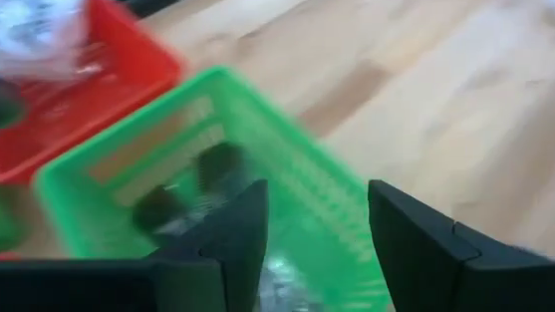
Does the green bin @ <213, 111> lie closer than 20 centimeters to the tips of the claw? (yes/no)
Yes

